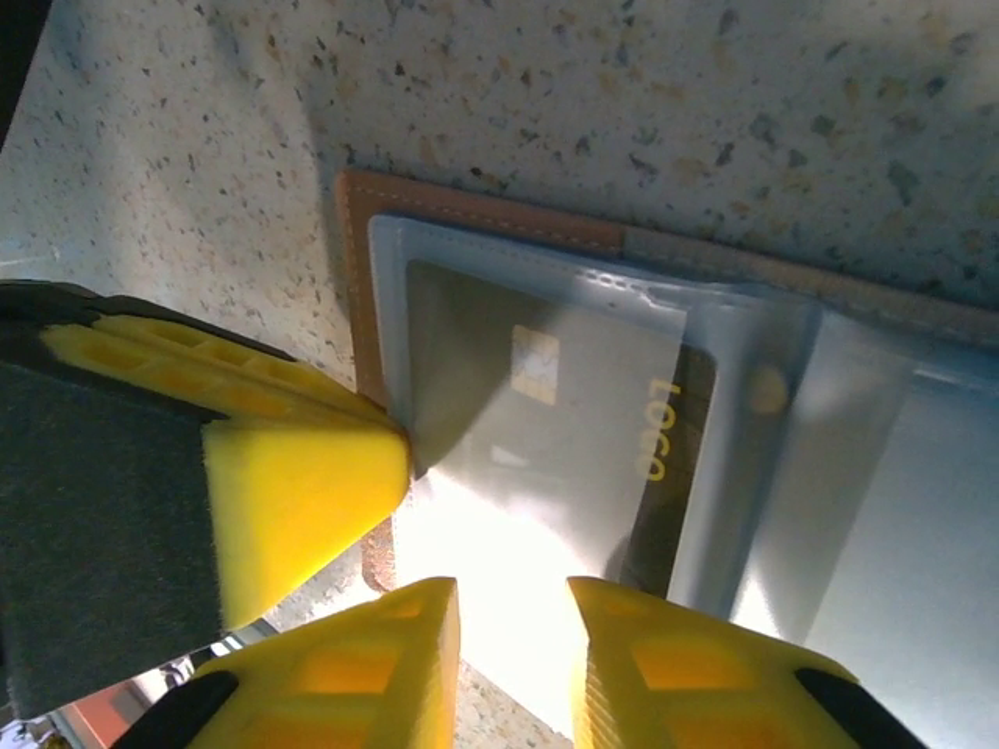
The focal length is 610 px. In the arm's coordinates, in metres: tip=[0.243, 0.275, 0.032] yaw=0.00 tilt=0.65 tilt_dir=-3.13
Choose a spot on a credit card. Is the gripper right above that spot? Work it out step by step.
Credit card: pixel (547, 422)
Spot straight below the gripper: (559, 557)
Gap right in the image: about -0.003 m
Gap up in the image: about 0.026 m
Image right, in the arm's axes = (cos(yaw), sin(yaw)) = (cos(0.00), sin(0.00)) = (1.000, 0.000)
Image up, in the arm's axes = (-sin(yaw), cos(yaw)) = (0.000, 1.000)
Move = gap right * image right + gap up * image up = -0.003 * (1.000, 0.000) + 0.026 * (0.000, 1.000) = (-0.003, 0.026) m
Target = tip + move = (0.243, 0.275) + (-0.003, 0.026) = (0.240, 0.301) m
Distance to move = sqrt((-0.003)^2 + 0.026^2) = 0.026 m
Lined up (within 0.02 m)? 0.026 >= 0.02, so no
